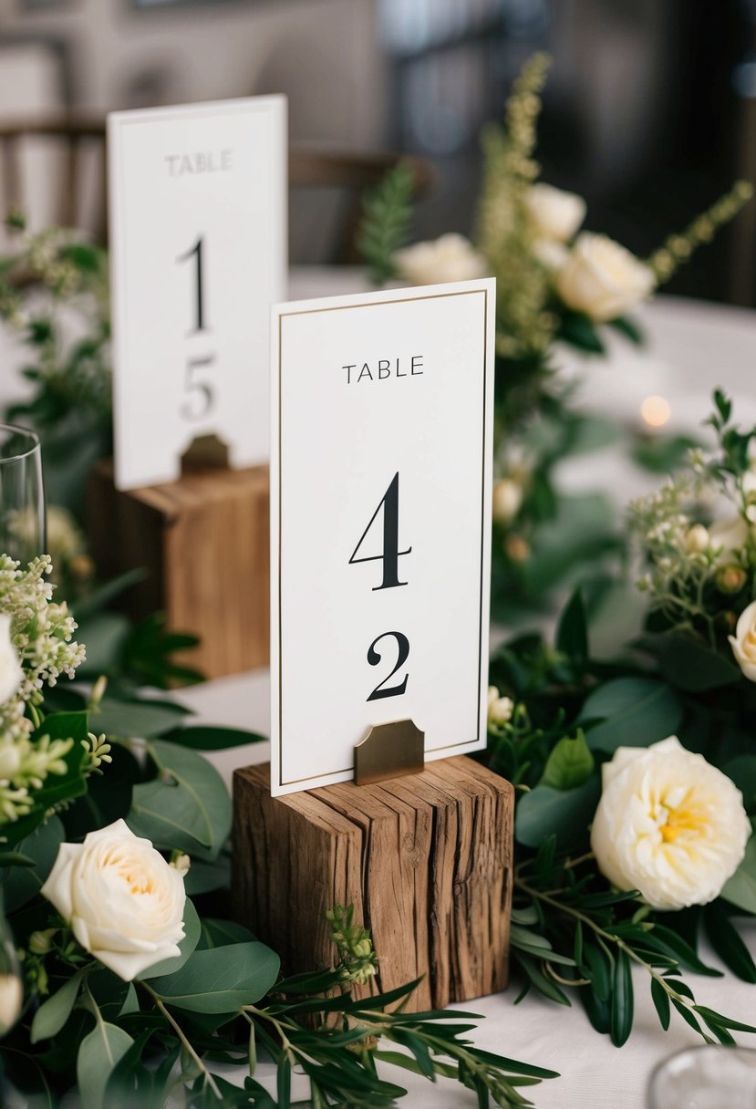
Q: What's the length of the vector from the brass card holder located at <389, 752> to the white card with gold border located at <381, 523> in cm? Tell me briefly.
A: Just about 9.9 centimeters.
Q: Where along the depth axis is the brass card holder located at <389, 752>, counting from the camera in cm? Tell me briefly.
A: Maybe 86.8 centimeters.
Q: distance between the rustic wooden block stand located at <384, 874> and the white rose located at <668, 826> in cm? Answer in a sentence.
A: I get 12.4 centimeters.
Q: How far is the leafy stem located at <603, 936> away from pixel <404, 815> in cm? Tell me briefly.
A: 10.7 centimeters
